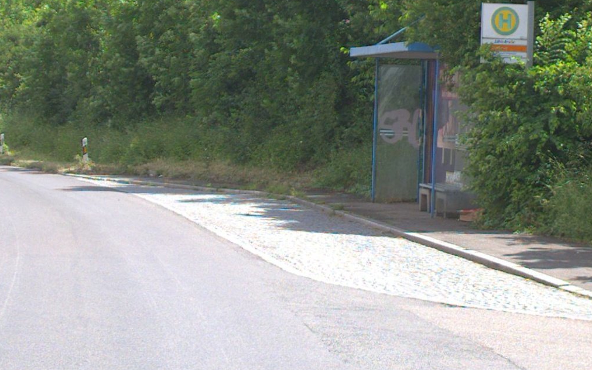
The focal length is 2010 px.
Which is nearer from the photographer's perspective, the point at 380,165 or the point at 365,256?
the point at 365,256

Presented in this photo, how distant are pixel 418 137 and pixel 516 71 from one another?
22.1 ft

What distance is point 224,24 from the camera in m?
57.3

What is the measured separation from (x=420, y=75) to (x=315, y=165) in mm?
12066

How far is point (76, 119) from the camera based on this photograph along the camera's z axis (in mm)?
77604

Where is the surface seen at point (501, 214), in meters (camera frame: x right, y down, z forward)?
(3.23, 0.47, 31.49)

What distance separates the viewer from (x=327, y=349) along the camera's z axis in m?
14.2

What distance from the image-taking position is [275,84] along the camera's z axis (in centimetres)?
5461

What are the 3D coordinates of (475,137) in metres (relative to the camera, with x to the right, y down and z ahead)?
(2.76, -0.72, 30.78)

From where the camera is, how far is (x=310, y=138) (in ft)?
159

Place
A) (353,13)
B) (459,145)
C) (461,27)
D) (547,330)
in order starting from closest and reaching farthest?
(547,330), (461,27), (459,145), (353,13)

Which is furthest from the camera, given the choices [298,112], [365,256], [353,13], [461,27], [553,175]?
[298,112]

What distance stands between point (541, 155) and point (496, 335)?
554 inches

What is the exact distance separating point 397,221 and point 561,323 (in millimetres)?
14272

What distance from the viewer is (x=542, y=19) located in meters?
30.5

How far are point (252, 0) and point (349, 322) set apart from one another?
109ft

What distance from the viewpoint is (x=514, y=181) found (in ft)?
98.7

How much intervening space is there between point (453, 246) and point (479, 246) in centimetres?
60

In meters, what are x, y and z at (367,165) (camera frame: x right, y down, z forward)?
(1.56, -0.43, 43.93)

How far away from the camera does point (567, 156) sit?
29.8m

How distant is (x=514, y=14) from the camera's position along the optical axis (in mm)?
30447

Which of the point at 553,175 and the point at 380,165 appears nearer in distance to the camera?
the point at 553,175
